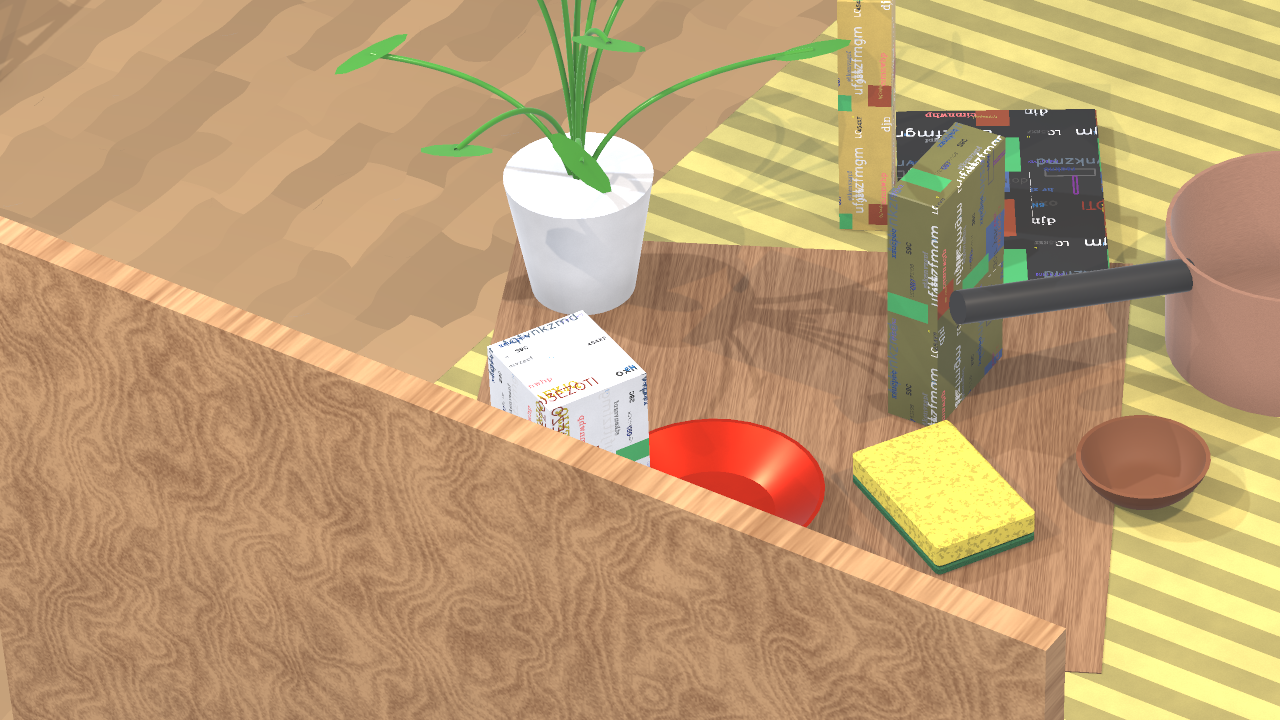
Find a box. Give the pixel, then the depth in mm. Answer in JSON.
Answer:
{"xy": [866, 112], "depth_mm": 3291}

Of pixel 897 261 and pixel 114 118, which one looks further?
pixel 114 118

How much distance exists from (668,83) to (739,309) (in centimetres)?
139.5

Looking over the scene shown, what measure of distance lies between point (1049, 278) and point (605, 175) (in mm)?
297

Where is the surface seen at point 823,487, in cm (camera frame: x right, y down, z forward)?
(11.6, 8.1, 309.3)

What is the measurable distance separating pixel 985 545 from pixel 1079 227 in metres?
0.34

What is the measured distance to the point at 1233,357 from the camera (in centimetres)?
315.6

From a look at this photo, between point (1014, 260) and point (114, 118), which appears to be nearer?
point (1014, 260)

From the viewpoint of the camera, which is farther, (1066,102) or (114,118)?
(114,118)

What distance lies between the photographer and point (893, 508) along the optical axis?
3.08 meters

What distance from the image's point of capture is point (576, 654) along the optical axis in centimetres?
261.3

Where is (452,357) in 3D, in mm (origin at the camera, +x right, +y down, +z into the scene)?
(-166, -2, 4326)

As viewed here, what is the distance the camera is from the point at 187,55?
15.500 feet

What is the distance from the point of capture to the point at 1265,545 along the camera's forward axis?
10.070 feet

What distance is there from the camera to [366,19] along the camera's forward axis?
4764mm

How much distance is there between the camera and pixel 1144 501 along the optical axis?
3.07 m

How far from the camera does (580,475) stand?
2532 millimetres

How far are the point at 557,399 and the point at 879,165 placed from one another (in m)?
0.51
